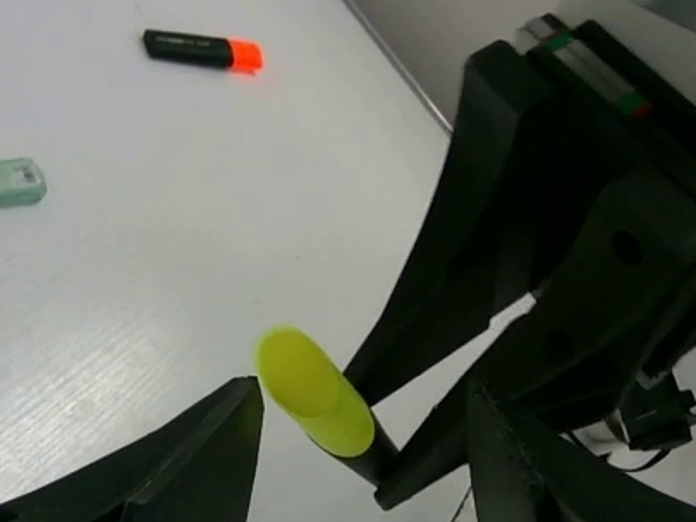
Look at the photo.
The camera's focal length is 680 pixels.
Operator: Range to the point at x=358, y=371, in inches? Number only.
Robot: 7.8
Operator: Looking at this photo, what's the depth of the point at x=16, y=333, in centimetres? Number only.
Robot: 39.1
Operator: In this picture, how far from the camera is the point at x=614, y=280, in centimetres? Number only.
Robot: 13.7
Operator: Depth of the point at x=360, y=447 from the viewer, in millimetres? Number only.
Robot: 167
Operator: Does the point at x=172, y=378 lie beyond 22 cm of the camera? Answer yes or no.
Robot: yes
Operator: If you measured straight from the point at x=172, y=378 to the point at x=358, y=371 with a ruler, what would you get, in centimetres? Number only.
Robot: 26.7
